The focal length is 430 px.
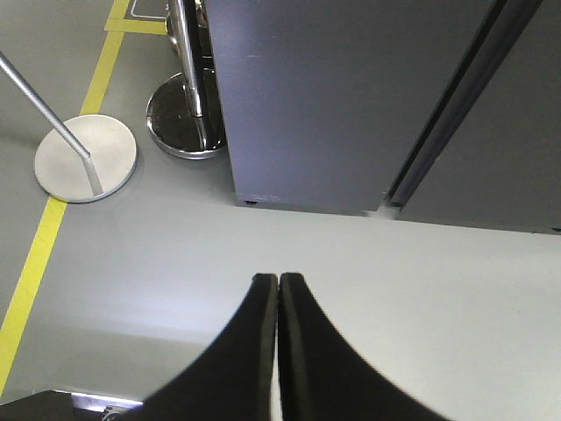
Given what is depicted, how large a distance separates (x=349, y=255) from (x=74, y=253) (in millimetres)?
716

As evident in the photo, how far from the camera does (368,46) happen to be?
636 millimetres

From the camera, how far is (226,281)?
3.604 feet

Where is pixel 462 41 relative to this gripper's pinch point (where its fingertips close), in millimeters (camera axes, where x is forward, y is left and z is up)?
(506, -257, 251)

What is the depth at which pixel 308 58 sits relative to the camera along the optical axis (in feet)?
2.18

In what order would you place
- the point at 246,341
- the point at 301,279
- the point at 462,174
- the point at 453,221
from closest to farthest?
1. the point at 246,341
2. the point at 301,279
3. the point at 462,174
4. the point at 453,221

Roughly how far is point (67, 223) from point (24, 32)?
29.81 inches

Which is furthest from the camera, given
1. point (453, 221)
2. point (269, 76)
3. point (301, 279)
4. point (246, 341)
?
point (453, 221)

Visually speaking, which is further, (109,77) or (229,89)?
(109,77)

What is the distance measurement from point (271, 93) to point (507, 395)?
2.825ft

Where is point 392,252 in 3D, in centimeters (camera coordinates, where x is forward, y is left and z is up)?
(113.1, -28.6, -14.9)

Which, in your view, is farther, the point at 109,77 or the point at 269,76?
the point at 109,77

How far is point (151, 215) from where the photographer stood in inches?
46.39

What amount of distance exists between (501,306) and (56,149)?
125.4 centimetres

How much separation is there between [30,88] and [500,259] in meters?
1.20

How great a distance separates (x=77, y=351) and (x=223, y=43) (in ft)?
2.67

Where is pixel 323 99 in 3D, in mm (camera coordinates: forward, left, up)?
(748, -71, 166)

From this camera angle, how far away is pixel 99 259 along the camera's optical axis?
1126 mm

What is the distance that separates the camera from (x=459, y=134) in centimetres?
82.2

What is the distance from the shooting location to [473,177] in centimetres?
95.1

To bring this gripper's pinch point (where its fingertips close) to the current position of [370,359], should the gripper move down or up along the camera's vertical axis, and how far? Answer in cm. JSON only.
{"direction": "down", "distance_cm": 35.5}

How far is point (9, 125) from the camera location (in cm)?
130.9

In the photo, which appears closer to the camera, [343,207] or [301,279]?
[301,279]

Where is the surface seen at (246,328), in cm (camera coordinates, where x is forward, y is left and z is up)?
(8.6, 0.7, -2.6)

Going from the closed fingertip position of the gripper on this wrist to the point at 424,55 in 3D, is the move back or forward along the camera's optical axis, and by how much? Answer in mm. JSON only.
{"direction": "forward", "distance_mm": 528}

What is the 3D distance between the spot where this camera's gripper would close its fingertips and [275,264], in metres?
1.01

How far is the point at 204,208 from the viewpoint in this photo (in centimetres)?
118.7
